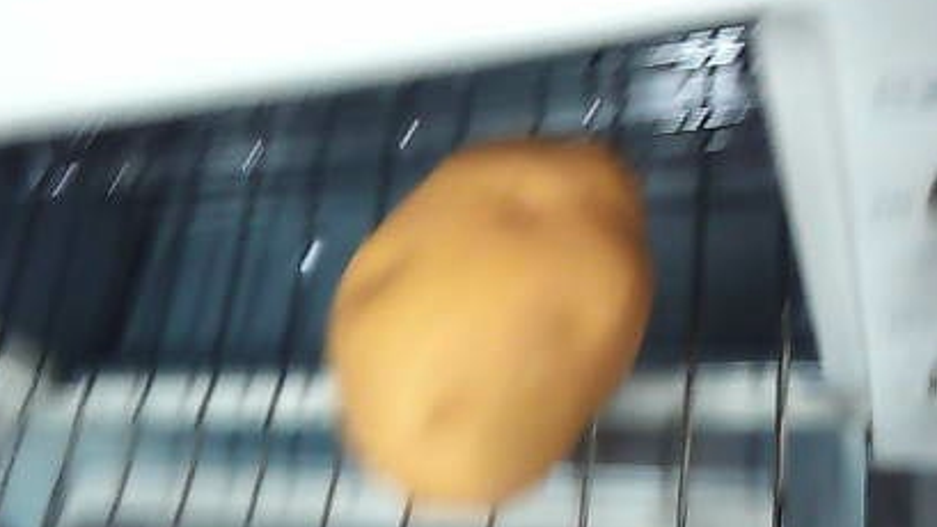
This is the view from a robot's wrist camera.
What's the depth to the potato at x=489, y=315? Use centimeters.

about 19.5 cm

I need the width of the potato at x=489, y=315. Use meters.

about 0.083 m

